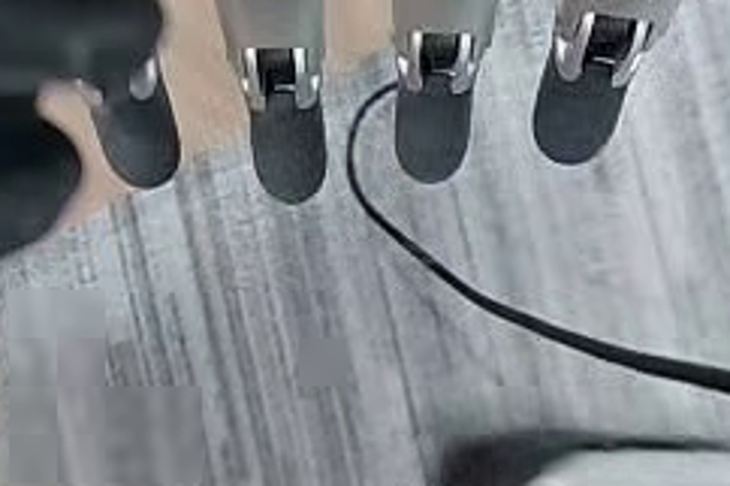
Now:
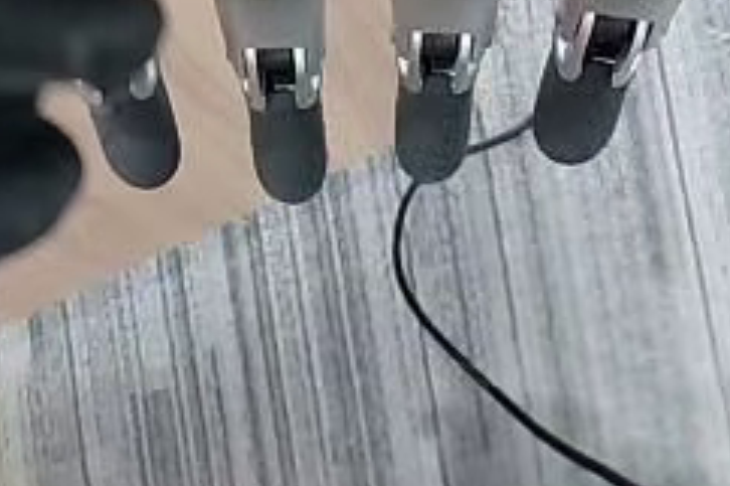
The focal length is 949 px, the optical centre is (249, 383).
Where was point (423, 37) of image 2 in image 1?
on the gripper
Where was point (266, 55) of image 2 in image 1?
on the gripper
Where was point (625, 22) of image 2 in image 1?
on the gripper
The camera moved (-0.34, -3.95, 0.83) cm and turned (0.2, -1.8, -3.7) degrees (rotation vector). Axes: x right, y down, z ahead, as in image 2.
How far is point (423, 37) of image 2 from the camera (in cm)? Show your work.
Same point in image 1: it moves with the camera, so can't triangulate
Depth by eye ≈ 16.3 cm
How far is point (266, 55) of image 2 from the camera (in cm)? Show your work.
Same point in image 1: it moves with the camera, so can't triangulate
Depth by eye ≈ 14.7 cm
